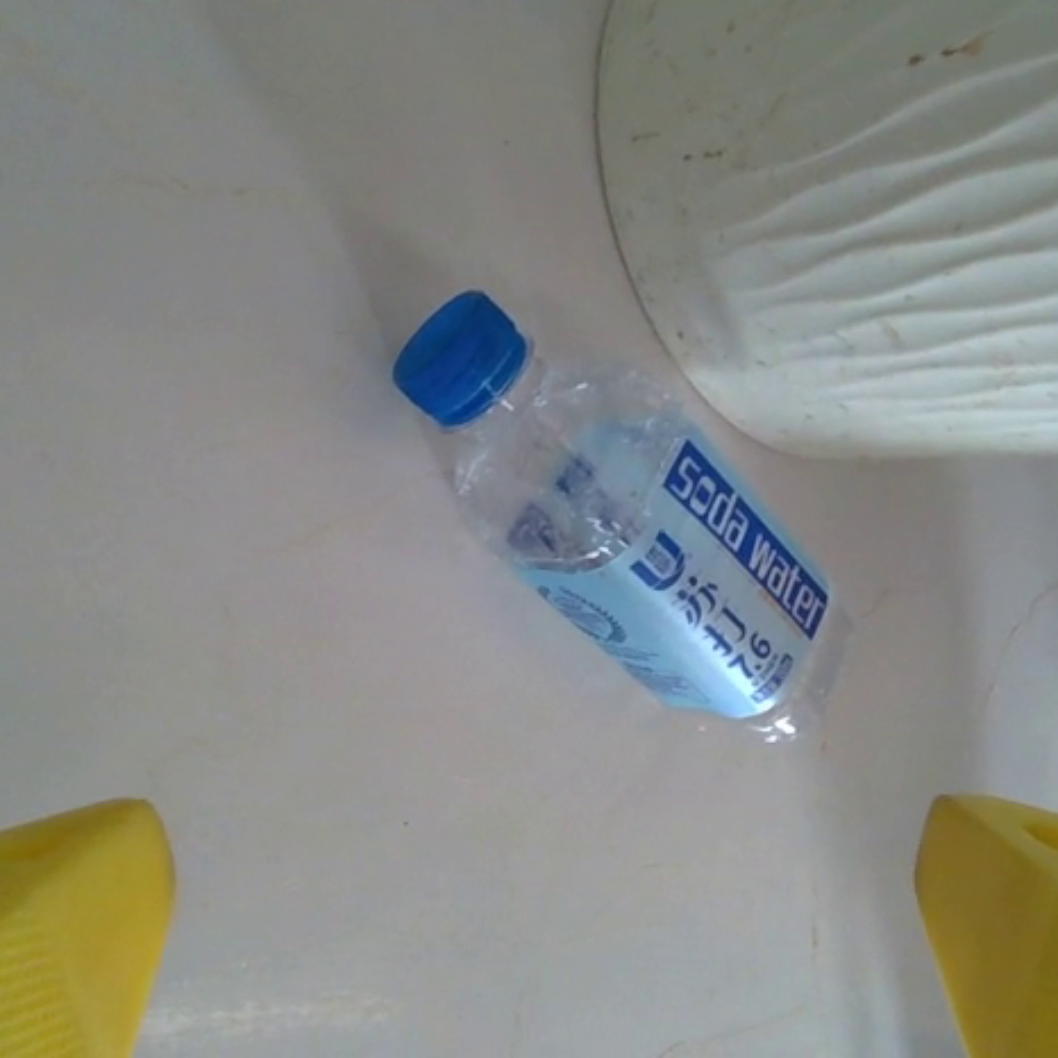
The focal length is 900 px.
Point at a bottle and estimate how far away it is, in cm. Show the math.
Pixel: (589, 480)
Opposite edges: (543, 597), (702, 438)
Apparent span = sqrt((702 - 543)**2 + (597 - 438)**2) = 225 px
Physical span ~ 6.2 cm
Distance from the camera = focal length * physical span / apparent span = 900 * 6.2 / 225 = 24.8 cm
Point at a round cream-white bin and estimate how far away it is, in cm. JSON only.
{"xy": [931, 207], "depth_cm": 20.8}
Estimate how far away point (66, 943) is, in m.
0.08
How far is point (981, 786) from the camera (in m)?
0.43
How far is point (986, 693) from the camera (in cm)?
43.3
